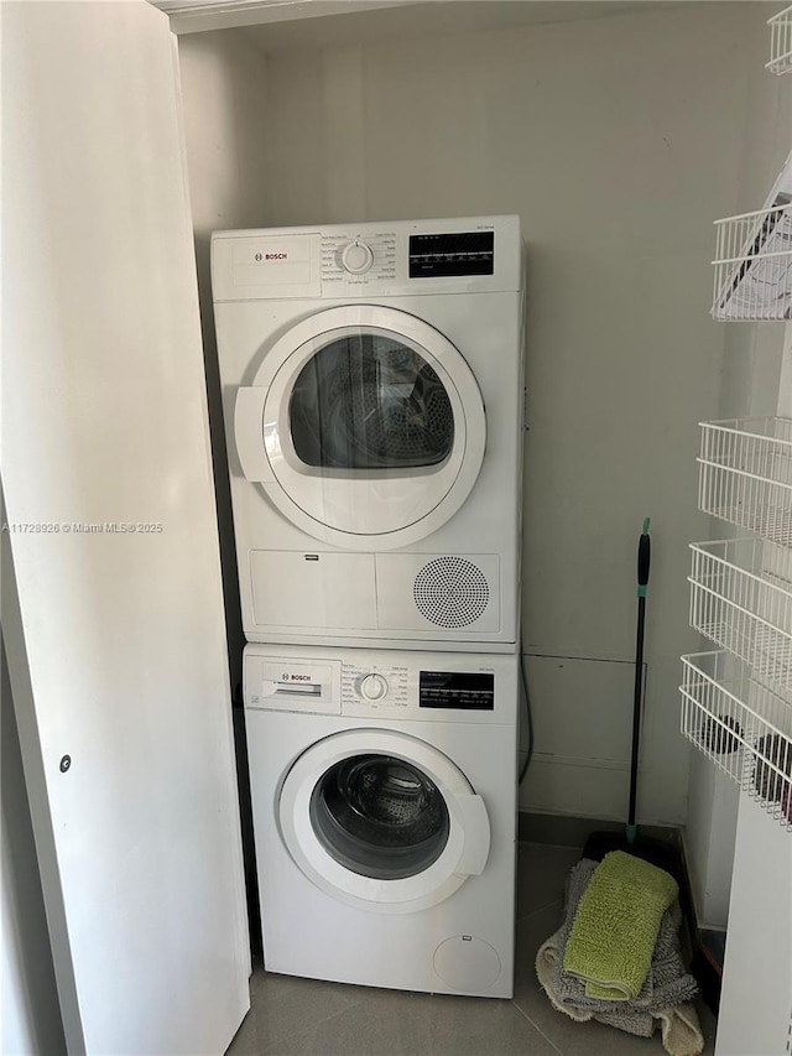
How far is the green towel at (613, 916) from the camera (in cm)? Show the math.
Opposite edges: (643, 859), (589, 998)
True size ≈ 36.4 cm
Size in pixels = sqrt((643 - 589)^2 + (998 - 859)^2) = 149 px
Focal length ≈ 770 px
Distance from the camera = focal length * true size / size in pixels = 770 * 36.4 / 149 = 188.1 cm
